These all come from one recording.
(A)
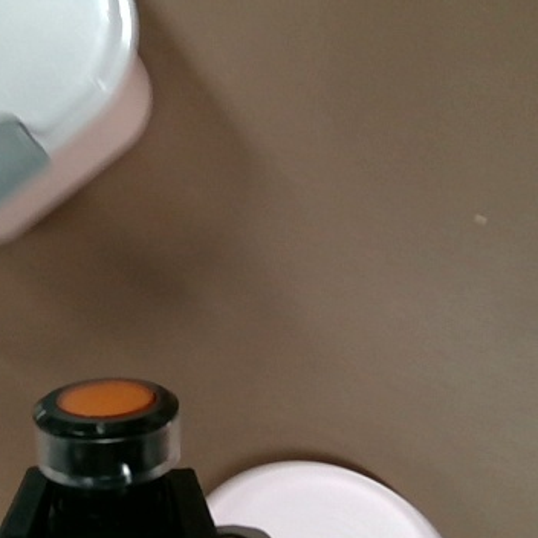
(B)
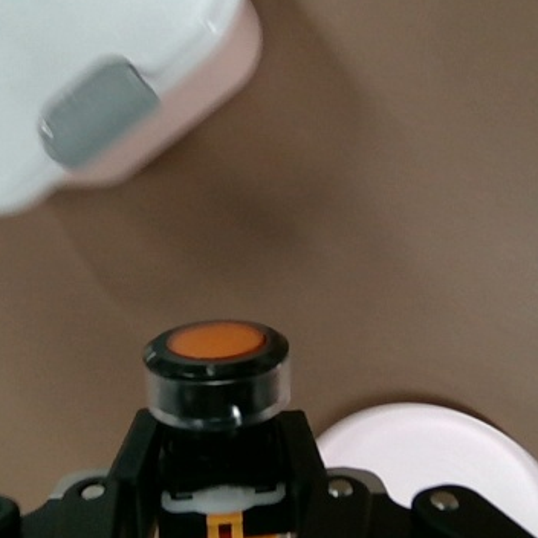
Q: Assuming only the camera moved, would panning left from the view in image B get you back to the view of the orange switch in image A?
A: no
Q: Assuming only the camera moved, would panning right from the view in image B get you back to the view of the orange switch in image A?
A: yes
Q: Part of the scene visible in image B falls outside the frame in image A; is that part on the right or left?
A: left
